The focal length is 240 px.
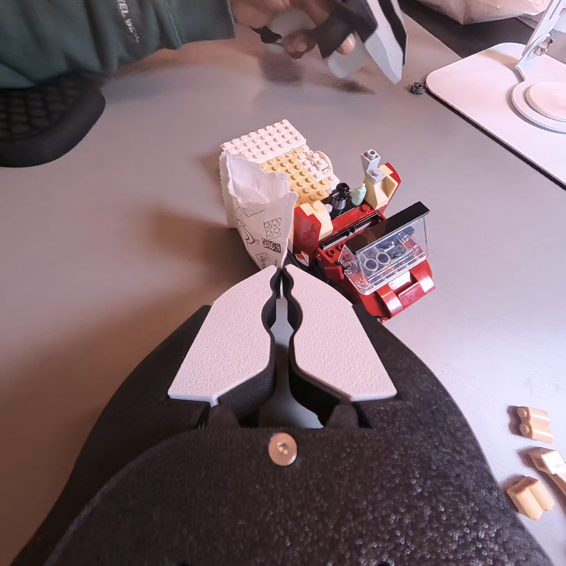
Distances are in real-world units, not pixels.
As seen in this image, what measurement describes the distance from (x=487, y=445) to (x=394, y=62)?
313mm

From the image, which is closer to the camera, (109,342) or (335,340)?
(335,340)

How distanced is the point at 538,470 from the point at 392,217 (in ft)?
0.515

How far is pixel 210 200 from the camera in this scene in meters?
0.202

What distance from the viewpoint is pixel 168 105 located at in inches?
9.96

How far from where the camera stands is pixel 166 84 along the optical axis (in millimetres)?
267

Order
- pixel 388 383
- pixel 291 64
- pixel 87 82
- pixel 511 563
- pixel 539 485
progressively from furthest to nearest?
pixel 291 64 → pixel 87 82 → pixel 539 485 → pixel 388 383 → pixel 511 563

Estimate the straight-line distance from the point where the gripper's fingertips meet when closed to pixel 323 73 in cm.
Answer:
27.5

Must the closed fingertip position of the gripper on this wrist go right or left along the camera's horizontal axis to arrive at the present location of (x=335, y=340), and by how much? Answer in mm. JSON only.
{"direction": "right", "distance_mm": 18}

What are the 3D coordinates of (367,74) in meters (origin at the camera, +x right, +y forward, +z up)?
(0.098, 0.276, 0.243)

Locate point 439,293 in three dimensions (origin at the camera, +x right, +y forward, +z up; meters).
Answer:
(0.111, 0.168, -0.008)

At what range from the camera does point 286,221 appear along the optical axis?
112 millimetres

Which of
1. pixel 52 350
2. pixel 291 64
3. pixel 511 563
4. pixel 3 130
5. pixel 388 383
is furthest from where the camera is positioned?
pixel 291 64

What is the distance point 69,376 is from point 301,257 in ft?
0.532

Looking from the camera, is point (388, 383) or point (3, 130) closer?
point (388, 383)

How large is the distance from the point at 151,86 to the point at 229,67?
3.62 inches

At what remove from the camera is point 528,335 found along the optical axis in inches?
6.15

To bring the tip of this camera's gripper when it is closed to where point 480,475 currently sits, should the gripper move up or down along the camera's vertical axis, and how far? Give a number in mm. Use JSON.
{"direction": "down", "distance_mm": 48}

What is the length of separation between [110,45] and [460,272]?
35.5cm

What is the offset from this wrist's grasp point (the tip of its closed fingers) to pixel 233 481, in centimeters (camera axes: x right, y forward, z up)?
(-0.9, -9.9, -4.6)

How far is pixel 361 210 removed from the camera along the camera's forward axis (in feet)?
0.475

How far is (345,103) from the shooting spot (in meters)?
0.255

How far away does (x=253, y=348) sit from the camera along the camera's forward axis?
7.7 cm

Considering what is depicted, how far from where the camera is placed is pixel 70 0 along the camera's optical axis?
19.0 centimetres

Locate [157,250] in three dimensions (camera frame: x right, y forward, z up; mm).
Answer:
(-96, 182, 25)

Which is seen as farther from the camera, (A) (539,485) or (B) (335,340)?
(A) (539,485)

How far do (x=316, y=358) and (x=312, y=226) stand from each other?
7.4 centimetres
